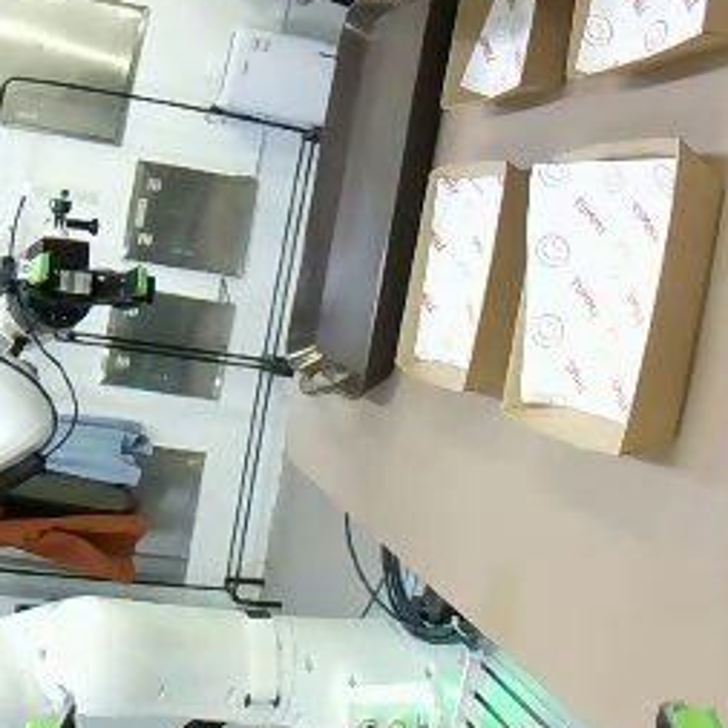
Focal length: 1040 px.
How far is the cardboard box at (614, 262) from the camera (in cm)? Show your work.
Actual size: about 15.1 cm
Endpoints: (588, 447), (632, 143)
Size in pixels = sqrt((632 - 588)^2 + (447 - 143)^2) = 307 px
Distance = focal length * actual size / size in pixels = 1040 * 15.1 / 307 = 51.2 cm
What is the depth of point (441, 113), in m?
0.797
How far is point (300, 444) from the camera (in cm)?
107.2
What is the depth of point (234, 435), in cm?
444.1
